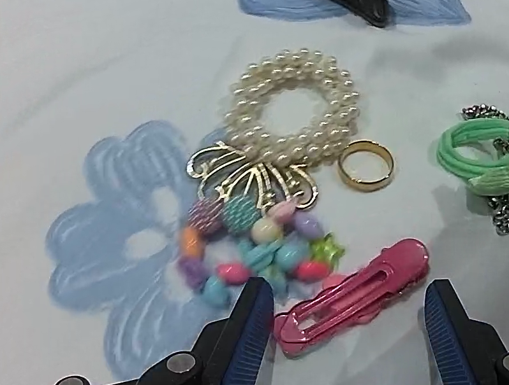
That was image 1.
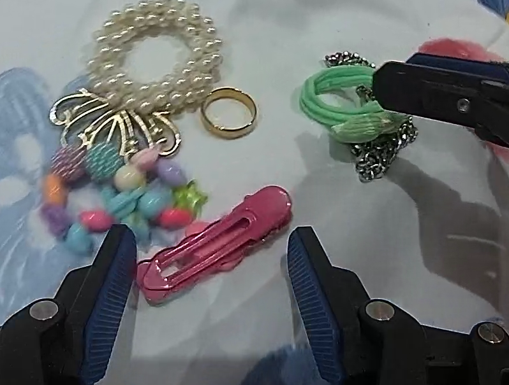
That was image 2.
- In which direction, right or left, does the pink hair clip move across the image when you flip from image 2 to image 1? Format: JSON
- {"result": "right"}
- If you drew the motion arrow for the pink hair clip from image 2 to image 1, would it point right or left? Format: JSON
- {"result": "right"}
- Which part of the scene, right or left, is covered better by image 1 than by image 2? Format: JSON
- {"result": "left"}
